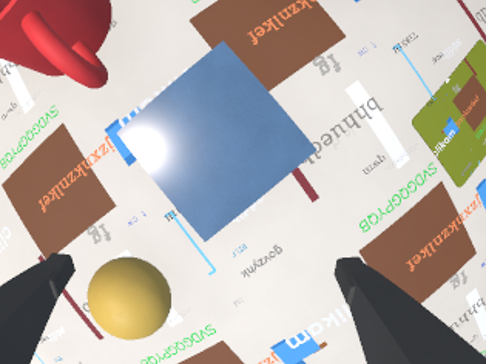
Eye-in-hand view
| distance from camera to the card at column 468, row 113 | 16.4 cm. |
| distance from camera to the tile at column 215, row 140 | 16.3 cm. |
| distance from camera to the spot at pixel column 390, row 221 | 17.1 cm. |
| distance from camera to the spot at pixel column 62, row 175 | 17.2 cm. |
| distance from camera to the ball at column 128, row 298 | 13.5 cm. |
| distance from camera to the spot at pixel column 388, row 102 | 16.5 cm. |
